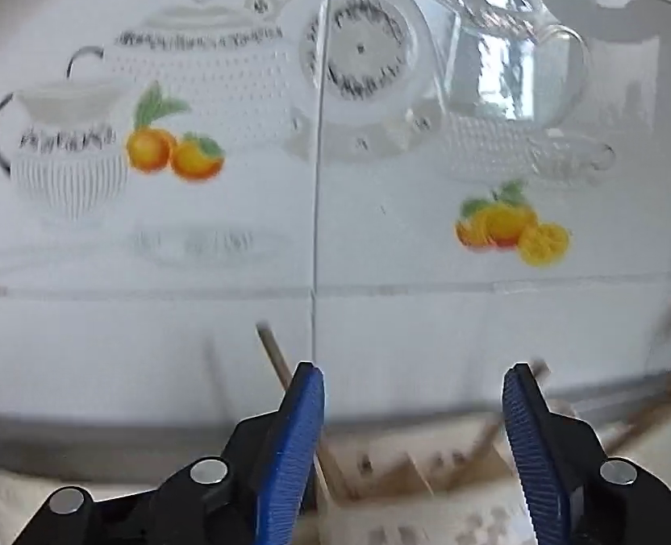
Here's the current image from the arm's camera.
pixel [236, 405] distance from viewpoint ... 0.368 meters
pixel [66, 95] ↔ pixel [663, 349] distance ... 0.564 meters
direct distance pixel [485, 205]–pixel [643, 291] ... 0.194 meters
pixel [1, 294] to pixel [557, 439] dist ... 0.370 meters
